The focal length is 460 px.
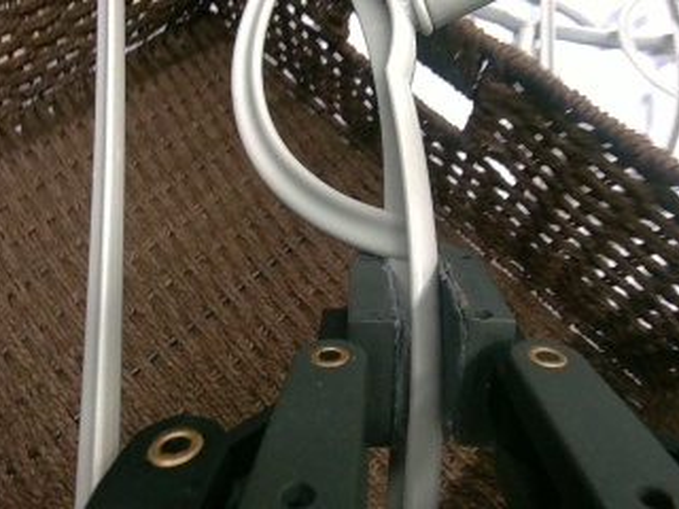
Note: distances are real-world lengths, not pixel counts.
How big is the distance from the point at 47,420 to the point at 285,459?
224 mm

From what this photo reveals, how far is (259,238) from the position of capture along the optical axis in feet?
0.871

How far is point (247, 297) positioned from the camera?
0.251 metres

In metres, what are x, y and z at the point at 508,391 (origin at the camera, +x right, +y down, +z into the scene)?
(0.025, 0.020, 0.067)

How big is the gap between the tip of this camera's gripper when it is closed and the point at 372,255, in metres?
0.014

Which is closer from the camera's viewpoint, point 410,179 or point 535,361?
point 535,361

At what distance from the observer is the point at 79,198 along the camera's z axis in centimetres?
27.6

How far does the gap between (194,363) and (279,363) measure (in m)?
0.042

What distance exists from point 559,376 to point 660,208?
129 mm

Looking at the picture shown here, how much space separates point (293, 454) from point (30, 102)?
0.331 m

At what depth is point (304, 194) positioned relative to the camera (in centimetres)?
12.6

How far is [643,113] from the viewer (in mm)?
313

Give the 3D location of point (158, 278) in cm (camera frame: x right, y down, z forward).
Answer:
(-9.7, 1.3, 25.5)

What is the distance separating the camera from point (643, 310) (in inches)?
7.55

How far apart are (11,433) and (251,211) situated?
0.157 m

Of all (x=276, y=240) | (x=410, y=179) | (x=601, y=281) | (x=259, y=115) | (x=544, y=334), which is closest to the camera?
(x=410, y=179)

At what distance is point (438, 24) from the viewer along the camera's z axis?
0.164 meters

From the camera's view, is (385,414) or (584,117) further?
(584,117)

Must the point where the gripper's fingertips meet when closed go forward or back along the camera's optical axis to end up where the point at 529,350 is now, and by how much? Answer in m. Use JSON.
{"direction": "back", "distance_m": 0.042}

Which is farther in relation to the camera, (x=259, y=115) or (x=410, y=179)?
(x=259, y=115)

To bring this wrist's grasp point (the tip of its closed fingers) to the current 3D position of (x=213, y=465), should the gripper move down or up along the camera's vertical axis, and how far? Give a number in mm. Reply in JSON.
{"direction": "down", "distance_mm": 18}

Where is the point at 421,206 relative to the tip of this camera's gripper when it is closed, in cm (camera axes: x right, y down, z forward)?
(0.3, -1.9, -0.2)

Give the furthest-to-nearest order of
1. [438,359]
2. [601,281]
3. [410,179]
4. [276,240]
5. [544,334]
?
[276,240] > [544,334] > [601,281] > [410,179] > [438,359]

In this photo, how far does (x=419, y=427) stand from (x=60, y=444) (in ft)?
0.675

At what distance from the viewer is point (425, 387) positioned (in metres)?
0.088

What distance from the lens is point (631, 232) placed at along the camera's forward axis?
0.172 m

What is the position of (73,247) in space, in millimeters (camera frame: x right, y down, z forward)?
(-146, -4, 262)
